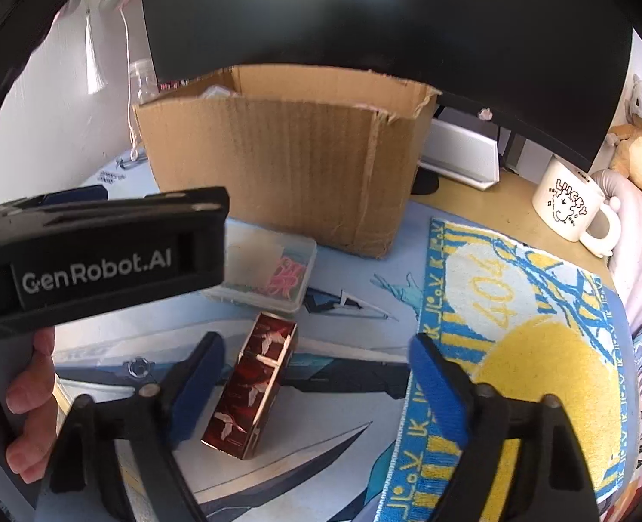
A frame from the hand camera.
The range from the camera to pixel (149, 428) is five centimetres.
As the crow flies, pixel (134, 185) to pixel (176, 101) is nineteen centimetres.
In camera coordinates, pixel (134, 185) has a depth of twenty-six centimetres.
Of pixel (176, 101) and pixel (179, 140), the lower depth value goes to pixel (176, 101).
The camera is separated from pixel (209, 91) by nineteen centimetres.
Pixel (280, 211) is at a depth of eighteen centimetres.
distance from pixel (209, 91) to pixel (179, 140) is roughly seven centimetres
